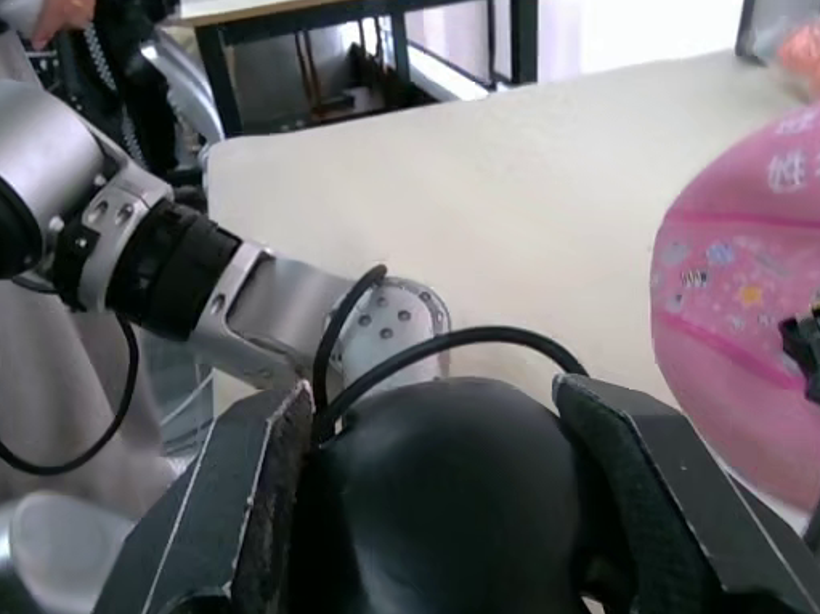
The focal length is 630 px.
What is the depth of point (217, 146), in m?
0.797
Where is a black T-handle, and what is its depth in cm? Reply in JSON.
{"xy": [443, 558], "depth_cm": 7.1}
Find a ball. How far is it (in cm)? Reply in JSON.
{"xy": [772, 268], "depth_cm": 21.9}
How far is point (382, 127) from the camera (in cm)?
76.8
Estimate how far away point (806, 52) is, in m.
0.609
